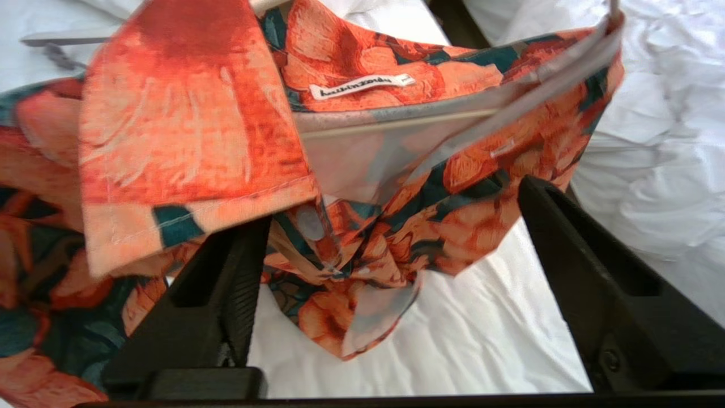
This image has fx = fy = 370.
- how far the spot at x=708, y=202 from the spot at x=319, y=344
I need it in millimeters.
- about 1008 millimetres
- Depth to the spot at x=708, y=202, please. I need it in millimeters.
- about 894 millimetres
- Distance of the spot at x=379, y=355 relative to the spot at x=633, y=36? I need it in millimeters.
- about 1169 millimetres
